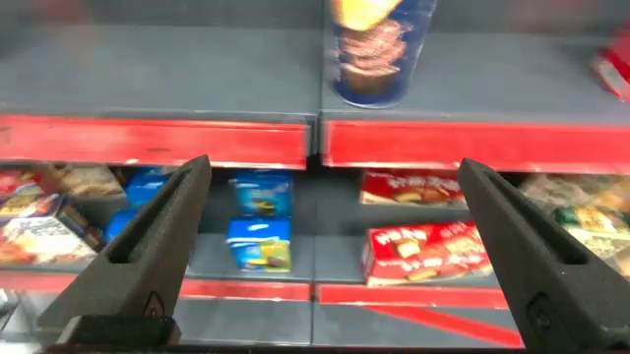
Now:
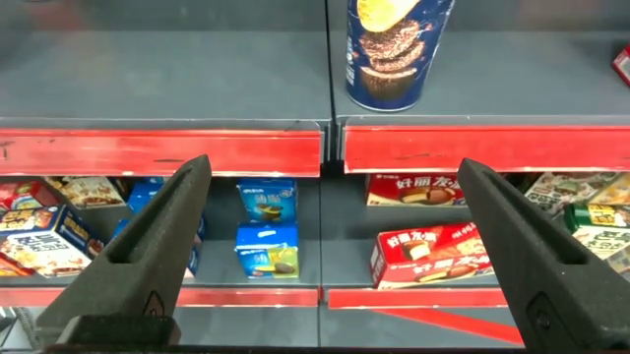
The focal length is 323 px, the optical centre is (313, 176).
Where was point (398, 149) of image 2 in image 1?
[381, 145]
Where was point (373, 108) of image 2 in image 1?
[358, 104]
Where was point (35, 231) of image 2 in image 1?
[37, 216]
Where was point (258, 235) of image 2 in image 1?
[250, 228]
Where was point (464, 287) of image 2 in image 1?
[454, 287]
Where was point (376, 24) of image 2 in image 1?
[357, 23]
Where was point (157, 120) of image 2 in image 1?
[152, 110]
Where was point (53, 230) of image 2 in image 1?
[54, 216]
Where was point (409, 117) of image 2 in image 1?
[391, 114]
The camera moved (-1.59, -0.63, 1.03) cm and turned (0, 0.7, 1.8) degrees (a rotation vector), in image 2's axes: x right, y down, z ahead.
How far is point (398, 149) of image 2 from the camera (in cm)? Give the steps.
Same point in image 1: (381, 145)
Lens distortion: small
Corrected for the turn = (381, 145) rotated by (0, -0.7, -1.8) degrees = (376, 143)
Disparity in x = 376 - 398 = -22 px
Pixels from centre = 376 - 313 = 63 px
Depth = (focal length · move right - pixels from centre · move ahead) / disparity = (323 · (-1.59) - 63 · 1.03) / (-22) = (-513.57 - 64.89) / (-22) = -578.46 / (-22) = 26.3 cm
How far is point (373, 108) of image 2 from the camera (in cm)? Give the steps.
Same point in image 1: (358, 104)
Lens distortion: small
Corrected for the turn = (358, 104) rotated by (0, -0.7, -1.8) degrees = (352, 103)
Disparity in x = 352 - 373 = -21 px
Pixels from centre = 352 - 313 = 39 px
Depth = (focal length · move right - pixels from centre · move ahead) / disparity = (323 · (-1.59) - 39 · 1.03) / (-21) = (-513.57 - 40.17) / (-21) = -553.74 / (-21) = 26.4 cm
